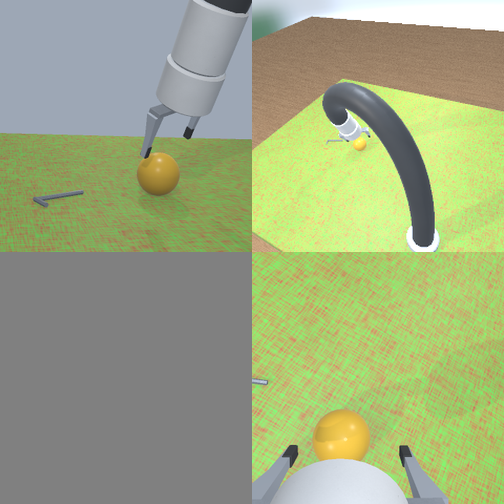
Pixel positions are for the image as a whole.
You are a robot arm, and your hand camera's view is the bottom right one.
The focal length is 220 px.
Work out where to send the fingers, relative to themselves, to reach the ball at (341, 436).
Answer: left: 7 millimeters, then up: 6 millimeters, then forward: 13 millimeters
